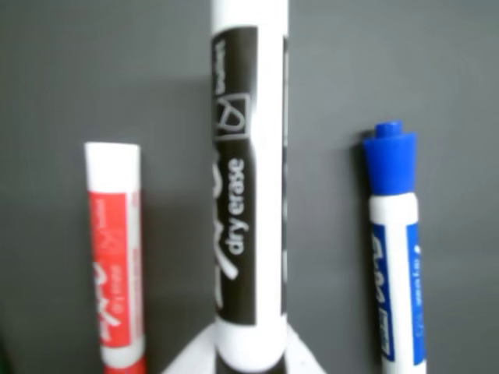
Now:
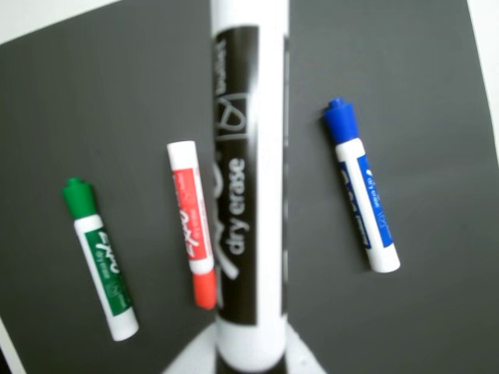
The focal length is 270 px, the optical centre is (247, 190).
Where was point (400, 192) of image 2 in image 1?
[443, 276]
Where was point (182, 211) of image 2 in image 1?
[96, 264]
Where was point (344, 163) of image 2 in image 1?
[382, 227]
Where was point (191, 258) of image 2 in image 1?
[104, 343]
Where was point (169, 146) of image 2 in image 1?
[89, 147]
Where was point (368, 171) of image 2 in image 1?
[416, 248]
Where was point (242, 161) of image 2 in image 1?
moved
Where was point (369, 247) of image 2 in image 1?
[391, 359]
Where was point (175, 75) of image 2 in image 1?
[126, 26]
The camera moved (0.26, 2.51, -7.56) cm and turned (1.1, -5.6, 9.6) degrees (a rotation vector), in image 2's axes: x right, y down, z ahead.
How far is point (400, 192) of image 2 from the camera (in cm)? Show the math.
In image 1: (443, 276)
Lens distortion: small
Corrected for the turn = (443, 276) rotated by (-1.1, 5.6, -9.6) degrees = (501, 250)
Disparity in x = 501 - 400 = 101 px
Pixels from centre = 501 - 247 = 254 px
Depth = (focal length * move right - pixels from centre * move ahead) / disparity = (270 * 0.26 - 254 * (-7.56)) / 101 = (70.2 - (-1920.24)) / 101 = 1990.44 / 101 = 19.7 cm
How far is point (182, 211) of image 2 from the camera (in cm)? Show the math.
In image 1: (96, 264)
Lens distortion: small
Corrected for the turn = (96, 264) rotated by (-1.1, 5.6, -9.6) degrees = (142, 287)
Disparity in y = 287 - 211 = 76 px
Pixels from centre = 287 - 190 = 97 px
Depth = (focal length * move down - pixels from centre * move ahead) / disparity = (270 * 2.51 - 97 * (-7.56)) / 76 = (677.7 - (-733.32)) / 76 = 1411.02 / 76 = 18.6 cm
